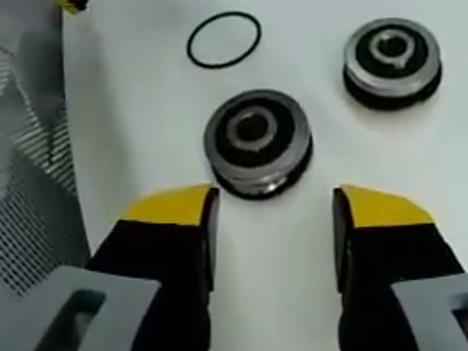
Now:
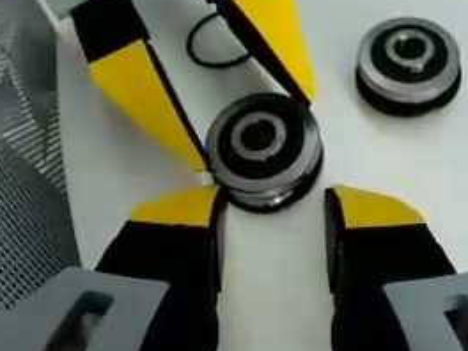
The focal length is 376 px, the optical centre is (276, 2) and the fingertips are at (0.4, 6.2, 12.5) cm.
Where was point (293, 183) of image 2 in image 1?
[285, 171]
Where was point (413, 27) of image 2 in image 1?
[396, 27]
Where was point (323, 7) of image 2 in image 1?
[312, 9]
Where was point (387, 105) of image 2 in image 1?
[371, 99]
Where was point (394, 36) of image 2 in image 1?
[377, 36]
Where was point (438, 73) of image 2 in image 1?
[419, 69]
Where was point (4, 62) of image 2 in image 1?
[9, 67]
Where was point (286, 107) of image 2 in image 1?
[277, 102]
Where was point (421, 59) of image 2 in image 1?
[402, 56]
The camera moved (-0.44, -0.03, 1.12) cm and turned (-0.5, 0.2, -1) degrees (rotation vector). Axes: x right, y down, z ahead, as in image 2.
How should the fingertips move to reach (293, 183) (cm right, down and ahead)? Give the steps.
Same point in image 1: (285, 171)
Lens distortion: too large to triangulate
Depth by eye: about 11.1 cm
Right of the camera: about 0.5 cm
Down from the camera: about 5.9 cm
Offset = (right, down, depth) - fingertips = (0.5, 5.9, 11.1) - (0.4, 6.2, 12.5) = (0.1, -0.3, -1.4) cm
Between the fingers? yes
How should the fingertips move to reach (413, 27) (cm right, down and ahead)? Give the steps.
Same point in image 1: (396, 27)
Lens distortion: too large to triangulate
Depth by eye: about 15.0 cm
Right of the camera: about 5.7 cm
Down from the camera: about 1.1 cm
Offset = (right, down, depth) - fingertips = (5.7, 1.1, 15.0) - (0.4, 6.2, 12.5) = (5.3, -5.1, 2.5) cm
Between the fingers? no
